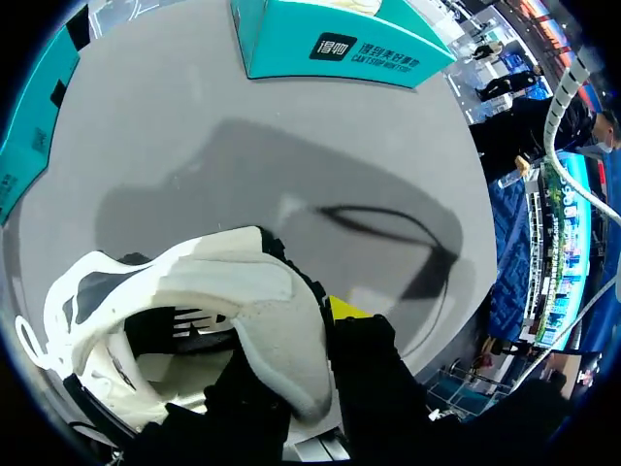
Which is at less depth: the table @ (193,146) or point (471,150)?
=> the table @ (193,146)
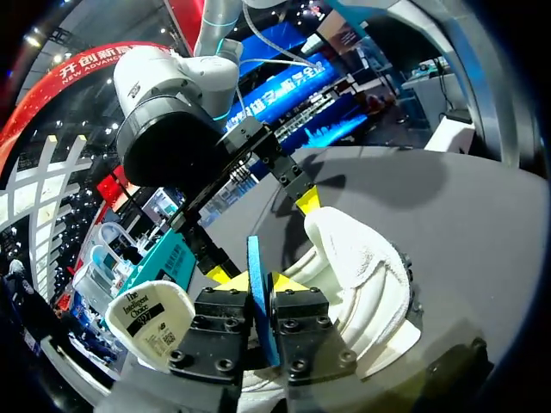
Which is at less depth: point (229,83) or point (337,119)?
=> point (229,83)
